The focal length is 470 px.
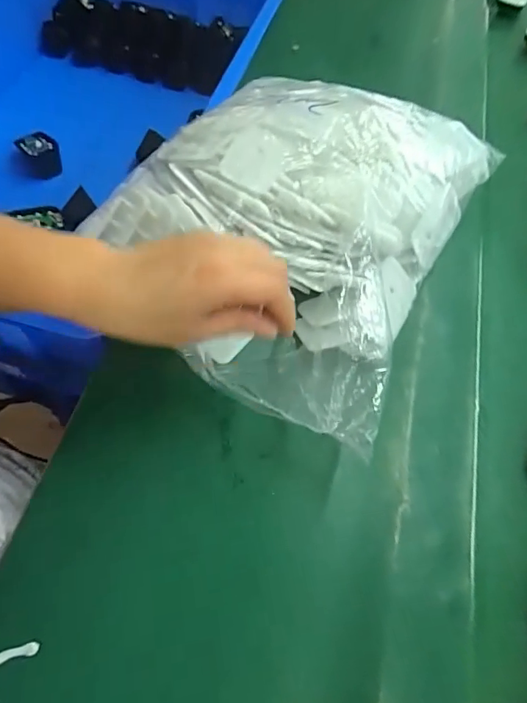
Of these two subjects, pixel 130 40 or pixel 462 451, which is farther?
pixel 130 40

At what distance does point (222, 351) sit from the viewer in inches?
14.86

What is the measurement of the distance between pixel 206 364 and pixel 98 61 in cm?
65.4

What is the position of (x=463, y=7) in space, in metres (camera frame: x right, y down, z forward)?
(0.298, -0.512, 0.698)

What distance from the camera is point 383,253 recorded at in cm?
38.1

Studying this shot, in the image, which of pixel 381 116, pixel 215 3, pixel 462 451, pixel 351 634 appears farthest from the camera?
pixel 215 3

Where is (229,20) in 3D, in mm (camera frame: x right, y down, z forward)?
(-51, -503, 713)

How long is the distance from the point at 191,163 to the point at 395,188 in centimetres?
16.2

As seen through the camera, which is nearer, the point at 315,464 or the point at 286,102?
the point at 315,464

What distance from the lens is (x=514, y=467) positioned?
356mm

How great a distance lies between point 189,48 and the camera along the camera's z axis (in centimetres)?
70.4

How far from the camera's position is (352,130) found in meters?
0.380

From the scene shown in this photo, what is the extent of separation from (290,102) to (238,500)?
32.5 centimetres

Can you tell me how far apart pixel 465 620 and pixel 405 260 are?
0.268 meters

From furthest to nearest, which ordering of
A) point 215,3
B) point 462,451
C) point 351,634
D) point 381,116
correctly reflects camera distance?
1. point 215,3
2. point 381,116
3. point 462,451
4. point 351,634

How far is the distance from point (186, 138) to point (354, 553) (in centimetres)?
34.5

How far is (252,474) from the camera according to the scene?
1.127 feet

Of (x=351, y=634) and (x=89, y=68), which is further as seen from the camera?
(x=89, y=68)

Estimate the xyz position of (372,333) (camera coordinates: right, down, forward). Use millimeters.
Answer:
(73, -12, 311)

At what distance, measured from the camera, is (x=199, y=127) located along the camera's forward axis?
0.390 m

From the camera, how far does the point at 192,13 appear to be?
0.718 metres

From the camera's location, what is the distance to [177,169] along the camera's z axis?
372 millimetres

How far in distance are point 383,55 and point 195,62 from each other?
28.4 cm
